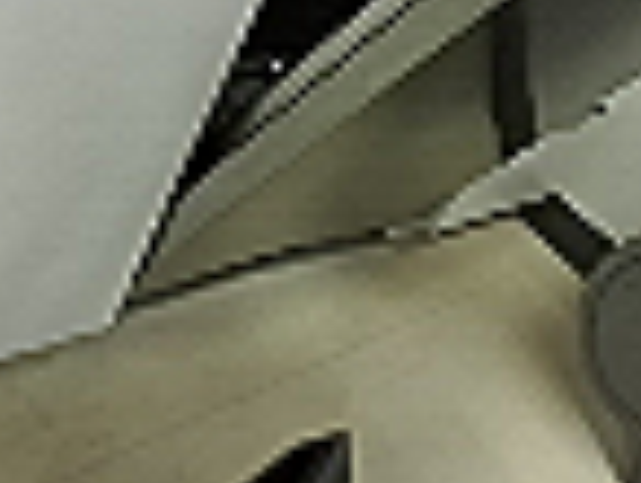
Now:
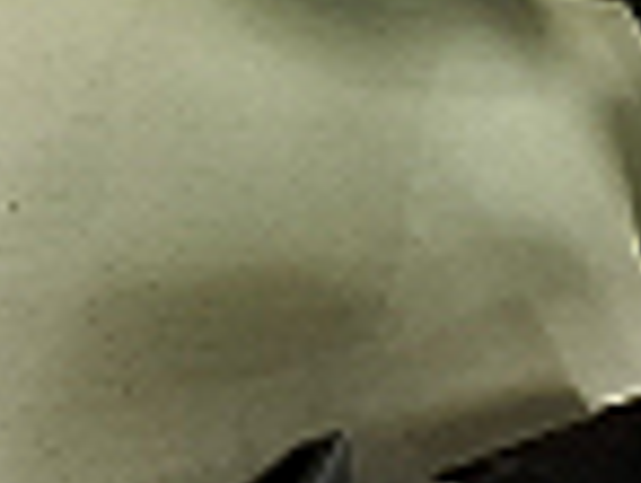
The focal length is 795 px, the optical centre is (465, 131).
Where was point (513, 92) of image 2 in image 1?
[435, 344]
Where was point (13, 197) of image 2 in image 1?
out of view
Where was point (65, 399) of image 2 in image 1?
out of view
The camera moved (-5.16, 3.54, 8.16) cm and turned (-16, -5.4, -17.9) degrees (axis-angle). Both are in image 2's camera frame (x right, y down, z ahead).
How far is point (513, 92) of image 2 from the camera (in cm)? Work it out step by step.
Match in image 1: (435, 344)
Lens distortion: small
Without the rotation = (435, 344) rotated by (16, 5.4, 17.9) degrees = (481, 113)
Shift in x = 481 − 513 = -32 px
Pixels from centre = 481 − 465 = 16 px
Depth = (focal length × move right − pixels from centre × move ahead) / shift = (795 × (-5.16) − 16 × 8.16) / (-32) = (-4102.2 − 130.56) / (-32) = -4232.76 / (-32) = 132.3 cm
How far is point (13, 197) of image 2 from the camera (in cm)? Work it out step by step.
Match in image 1: out of view, so can't triangulate
Depth by eye ≈ 70.0 cm
